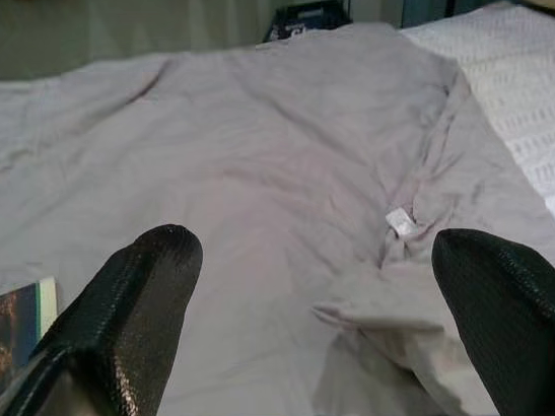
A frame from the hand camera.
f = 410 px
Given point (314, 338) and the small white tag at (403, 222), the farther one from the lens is the small white tag at (403, 222).
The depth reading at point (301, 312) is 424 millimeters.
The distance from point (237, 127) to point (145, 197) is 229 millimeters.
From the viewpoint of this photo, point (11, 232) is 563 millimeters away.
